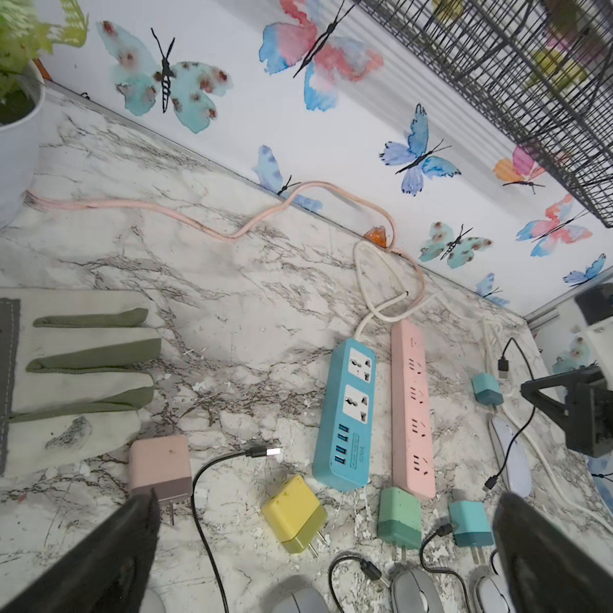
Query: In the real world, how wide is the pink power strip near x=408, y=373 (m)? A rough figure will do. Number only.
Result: 0.05
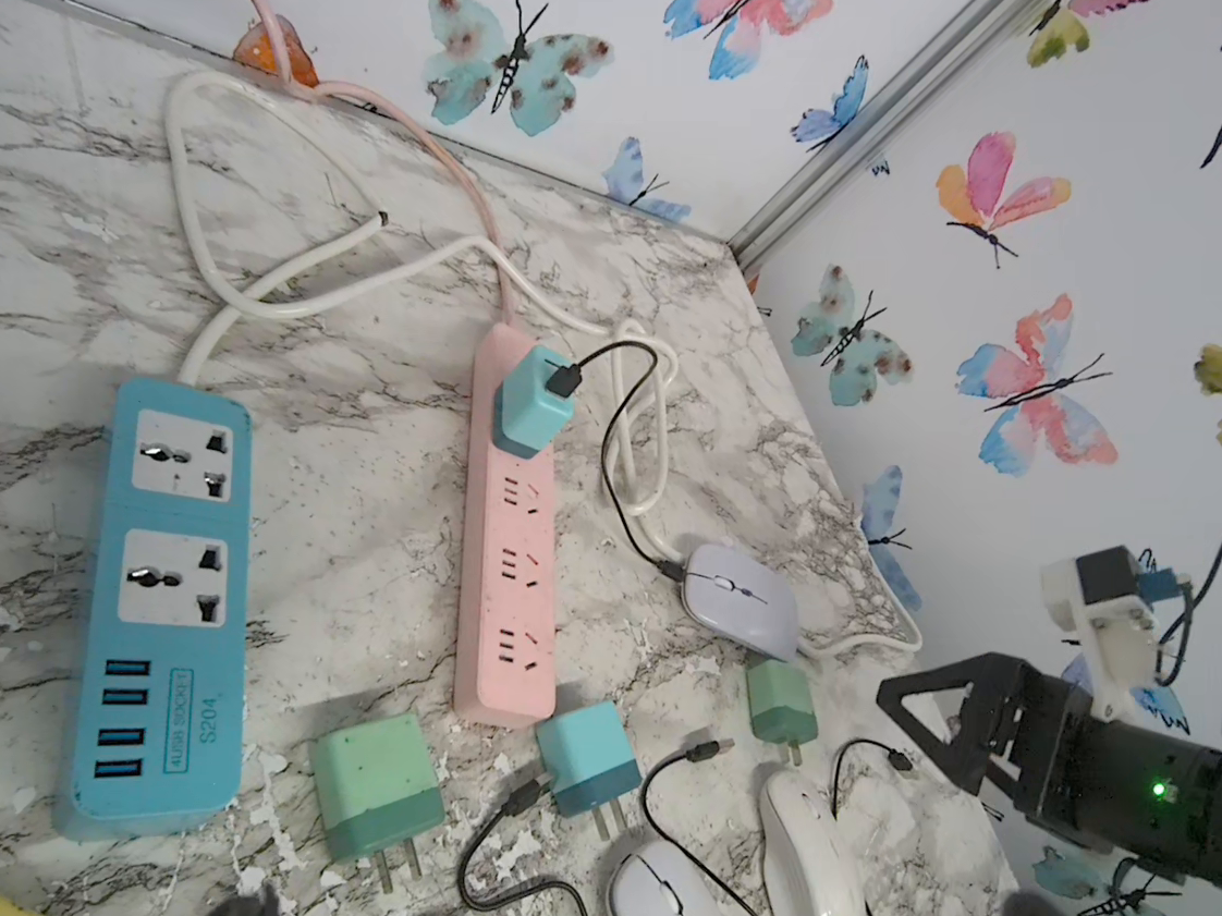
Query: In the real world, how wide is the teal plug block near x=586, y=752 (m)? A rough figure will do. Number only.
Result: 0.04
